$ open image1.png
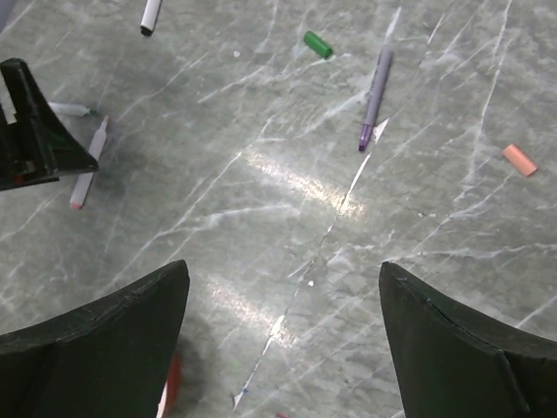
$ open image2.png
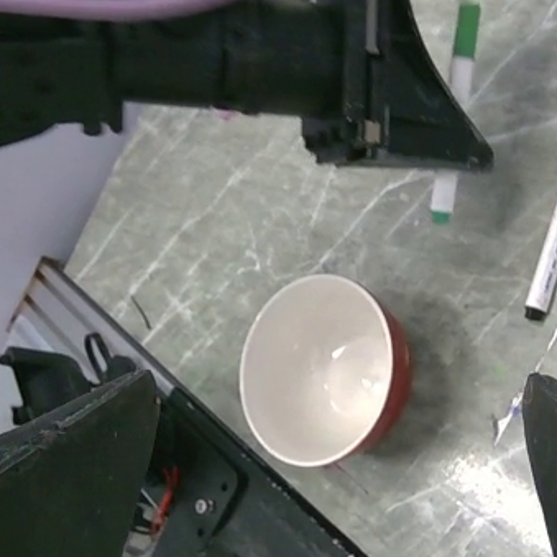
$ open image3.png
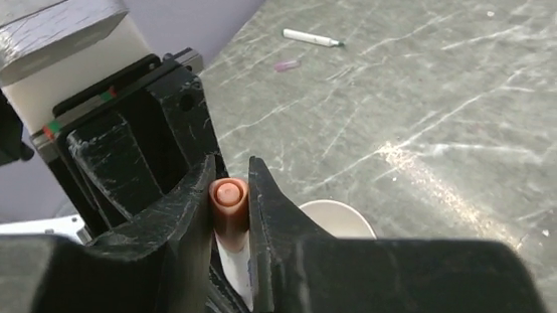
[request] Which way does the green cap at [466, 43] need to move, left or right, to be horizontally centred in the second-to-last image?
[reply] left
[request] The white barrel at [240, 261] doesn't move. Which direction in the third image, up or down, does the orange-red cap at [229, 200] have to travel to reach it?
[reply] down
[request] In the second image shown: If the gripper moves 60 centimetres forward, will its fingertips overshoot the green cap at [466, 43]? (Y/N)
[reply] Y.
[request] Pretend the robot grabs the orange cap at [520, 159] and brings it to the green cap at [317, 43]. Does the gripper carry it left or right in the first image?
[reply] left
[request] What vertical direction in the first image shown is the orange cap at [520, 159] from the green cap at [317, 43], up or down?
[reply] down
